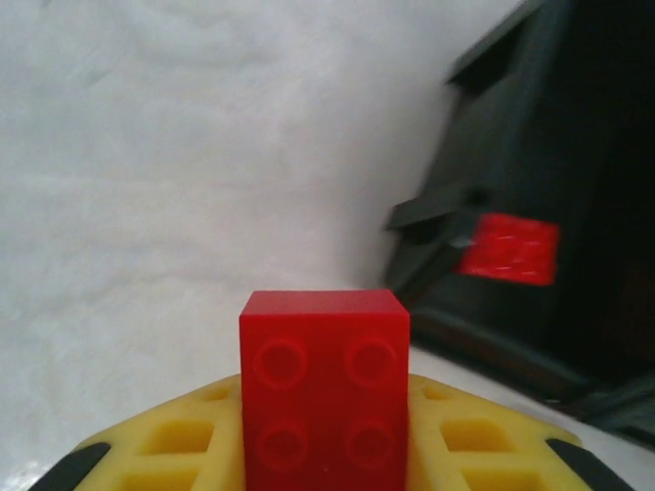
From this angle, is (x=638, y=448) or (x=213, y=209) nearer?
(x=213, y=209)

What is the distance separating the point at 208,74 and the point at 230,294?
4.29 inches

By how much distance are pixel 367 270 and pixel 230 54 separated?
129 millimetres

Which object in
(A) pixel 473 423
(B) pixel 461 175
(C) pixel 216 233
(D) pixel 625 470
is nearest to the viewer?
(A) pixel 473 423

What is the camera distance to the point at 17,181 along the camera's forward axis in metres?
0.178

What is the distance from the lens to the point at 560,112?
0.237 metres

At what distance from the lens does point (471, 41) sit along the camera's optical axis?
22.9 centimetres

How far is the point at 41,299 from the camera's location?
17.7 centimetres

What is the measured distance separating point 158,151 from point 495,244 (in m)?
0.171

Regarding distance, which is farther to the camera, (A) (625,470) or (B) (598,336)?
(A) (625,470)

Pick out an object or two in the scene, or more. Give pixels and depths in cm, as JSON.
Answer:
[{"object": "red brick", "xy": [324, 393], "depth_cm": 7.1}]

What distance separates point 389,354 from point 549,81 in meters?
0.227

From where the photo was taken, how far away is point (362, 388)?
0.234 feet

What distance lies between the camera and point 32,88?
0.181m

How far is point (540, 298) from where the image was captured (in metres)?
0.227

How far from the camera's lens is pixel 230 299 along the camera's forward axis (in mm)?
194

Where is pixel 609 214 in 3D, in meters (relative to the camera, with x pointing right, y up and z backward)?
(0.161, 0.018, -0.222)

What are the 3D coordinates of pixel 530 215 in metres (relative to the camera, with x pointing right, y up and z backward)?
(0.120, 0.018, -0.229)
